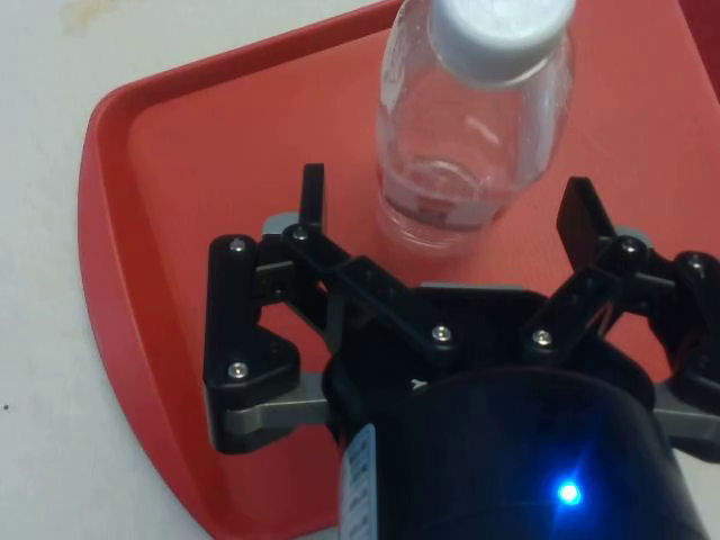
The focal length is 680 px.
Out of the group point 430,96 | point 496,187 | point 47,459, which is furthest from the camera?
point 47,459

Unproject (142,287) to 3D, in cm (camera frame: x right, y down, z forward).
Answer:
(-11.6, 0.3, 36.2)

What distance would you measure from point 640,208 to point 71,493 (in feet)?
1.138

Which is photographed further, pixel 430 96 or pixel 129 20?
pixel 129 20

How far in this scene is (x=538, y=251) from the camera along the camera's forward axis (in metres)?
0.378

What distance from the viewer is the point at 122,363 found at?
0.348m

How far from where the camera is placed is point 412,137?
20.8 cm

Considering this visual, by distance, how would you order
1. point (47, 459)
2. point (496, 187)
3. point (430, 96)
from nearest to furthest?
point (430, 96) → point (496, 187) → point (47, 459)

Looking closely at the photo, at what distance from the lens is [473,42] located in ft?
0.513

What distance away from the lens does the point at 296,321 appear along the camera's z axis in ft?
1.235

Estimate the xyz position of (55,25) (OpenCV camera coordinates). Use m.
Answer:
(-0.179, -0.150, 0.402)

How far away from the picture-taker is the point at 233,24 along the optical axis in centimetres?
39.8

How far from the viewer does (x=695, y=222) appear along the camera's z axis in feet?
1.236

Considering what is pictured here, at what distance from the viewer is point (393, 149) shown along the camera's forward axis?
8.64 inches

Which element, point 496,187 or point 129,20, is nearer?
point 496,187

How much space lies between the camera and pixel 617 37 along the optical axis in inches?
15.35

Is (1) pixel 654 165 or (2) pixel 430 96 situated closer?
(2) pixel 430 96

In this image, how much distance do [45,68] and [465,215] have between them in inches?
11.26

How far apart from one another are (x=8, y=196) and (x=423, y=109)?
0.295m

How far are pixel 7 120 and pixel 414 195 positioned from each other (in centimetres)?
28.1

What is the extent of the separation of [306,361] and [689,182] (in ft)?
0.760

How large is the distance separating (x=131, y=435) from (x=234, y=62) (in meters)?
0.214

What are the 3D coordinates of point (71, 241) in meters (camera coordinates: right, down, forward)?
(-0.164, -0.023, 0.389)
